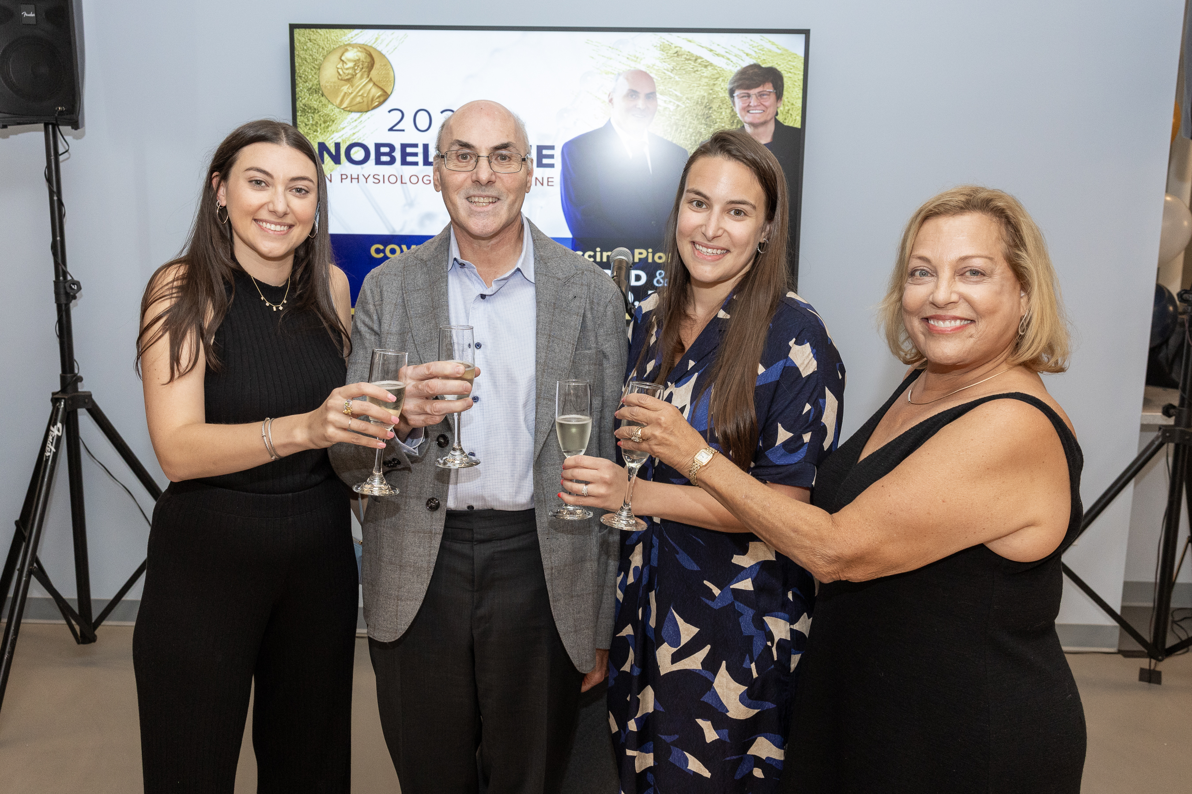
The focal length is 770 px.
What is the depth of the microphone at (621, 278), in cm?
260.0
